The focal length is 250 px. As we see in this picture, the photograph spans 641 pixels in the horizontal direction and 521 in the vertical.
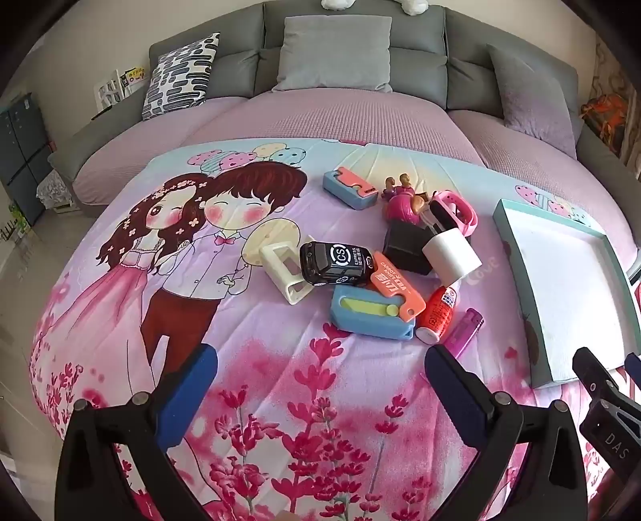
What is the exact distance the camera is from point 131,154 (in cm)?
56.2

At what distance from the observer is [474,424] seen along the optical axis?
2.43 inches

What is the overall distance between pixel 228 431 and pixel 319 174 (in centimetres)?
31.5

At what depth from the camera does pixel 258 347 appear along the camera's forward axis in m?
0.189

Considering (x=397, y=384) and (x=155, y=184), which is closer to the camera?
(x=397, y=384)

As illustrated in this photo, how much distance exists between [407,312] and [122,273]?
1.063ft

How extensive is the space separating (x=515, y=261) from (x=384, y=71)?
0.777 m

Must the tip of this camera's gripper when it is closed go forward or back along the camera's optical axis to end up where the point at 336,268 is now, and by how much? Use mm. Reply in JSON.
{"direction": "forward", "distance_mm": 53}

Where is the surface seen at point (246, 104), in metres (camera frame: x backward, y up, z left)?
(-0.608, 0.534, 0.226)

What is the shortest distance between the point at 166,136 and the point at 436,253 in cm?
81.9

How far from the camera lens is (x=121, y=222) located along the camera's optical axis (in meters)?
0.289

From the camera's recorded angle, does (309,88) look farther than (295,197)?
Yes

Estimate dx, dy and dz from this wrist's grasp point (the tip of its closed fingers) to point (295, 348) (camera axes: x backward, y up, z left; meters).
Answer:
(-0.058, -0.022, 0.019)

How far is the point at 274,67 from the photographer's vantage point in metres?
0.729

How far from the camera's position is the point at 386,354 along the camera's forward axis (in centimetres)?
18.3

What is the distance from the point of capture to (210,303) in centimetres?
21.5

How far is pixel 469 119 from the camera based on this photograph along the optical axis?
1.953ft

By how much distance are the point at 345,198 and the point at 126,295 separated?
0.281 m

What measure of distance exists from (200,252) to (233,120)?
19.01 inches

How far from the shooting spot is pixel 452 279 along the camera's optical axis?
7.15 inches

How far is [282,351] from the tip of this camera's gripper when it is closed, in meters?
0.068

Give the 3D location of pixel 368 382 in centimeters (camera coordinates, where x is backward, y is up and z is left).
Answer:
(-17.0, -8.0, -3.7)

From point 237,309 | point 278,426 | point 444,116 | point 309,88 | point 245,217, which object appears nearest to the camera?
point 278,426

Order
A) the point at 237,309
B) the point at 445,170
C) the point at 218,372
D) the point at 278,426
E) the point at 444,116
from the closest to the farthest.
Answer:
the point at 278,426 < the point at 218,372 < the point at 237,309 < the point at 445,170 < the point at 444,116

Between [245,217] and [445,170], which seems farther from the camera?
[445,170]

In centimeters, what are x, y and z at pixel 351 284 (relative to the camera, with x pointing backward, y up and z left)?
(-21.1, -0.7, -2.7)

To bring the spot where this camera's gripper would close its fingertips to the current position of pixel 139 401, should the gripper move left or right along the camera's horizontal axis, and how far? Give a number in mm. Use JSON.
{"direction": "left", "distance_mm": 62}
